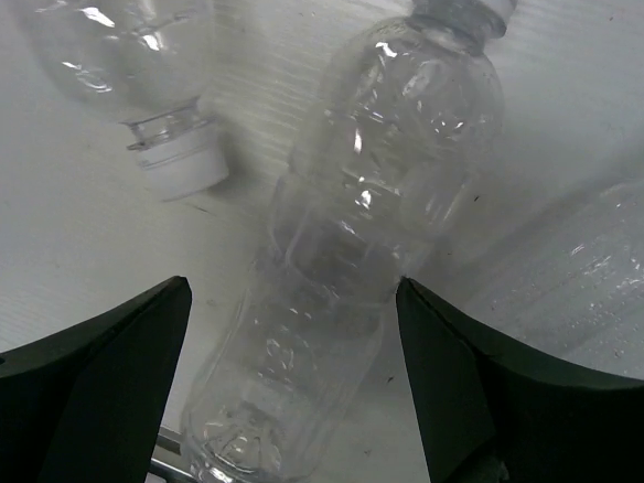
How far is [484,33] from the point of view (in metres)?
0.140

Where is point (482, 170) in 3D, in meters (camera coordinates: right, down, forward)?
(0.064, -0.028, 0.173)

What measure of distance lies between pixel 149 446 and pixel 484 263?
0.477 ft

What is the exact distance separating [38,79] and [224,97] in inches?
3.60

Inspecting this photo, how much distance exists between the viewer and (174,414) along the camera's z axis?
0.875 ft

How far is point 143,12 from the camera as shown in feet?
0.457

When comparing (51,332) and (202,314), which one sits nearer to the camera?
(202,314)

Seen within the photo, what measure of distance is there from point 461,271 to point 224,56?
0.445ft

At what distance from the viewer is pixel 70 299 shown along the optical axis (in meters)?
0.245

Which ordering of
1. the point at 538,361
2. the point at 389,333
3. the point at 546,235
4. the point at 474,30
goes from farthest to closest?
1. the point at 389,333
2. the point at 546,235
3. the point at 474,30
4. the point at 538,361

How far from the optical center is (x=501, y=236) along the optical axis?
182 mm

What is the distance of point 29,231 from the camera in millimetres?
230

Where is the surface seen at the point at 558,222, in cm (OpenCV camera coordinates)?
(9.5, -0.8, 17.5)

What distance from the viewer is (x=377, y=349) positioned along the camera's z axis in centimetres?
21.4

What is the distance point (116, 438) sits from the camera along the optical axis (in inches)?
3.67

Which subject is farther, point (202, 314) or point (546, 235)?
point (202, 314)

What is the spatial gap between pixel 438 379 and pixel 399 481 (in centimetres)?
18.4

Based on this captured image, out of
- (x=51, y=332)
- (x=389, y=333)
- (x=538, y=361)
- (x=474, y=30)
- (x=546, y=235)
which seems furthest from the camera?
(x=51, y=332)

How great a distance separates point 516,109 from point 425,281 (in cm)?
8.0

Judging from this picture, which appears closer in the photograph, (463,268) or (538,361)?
(538,361)

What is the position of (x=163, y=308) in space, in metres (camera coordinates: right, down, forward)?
(-0.045, 0.019, 0.121)

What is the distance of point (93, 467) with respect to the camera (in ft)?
0.274

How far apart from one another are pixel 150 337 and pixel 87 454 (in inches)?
1.36
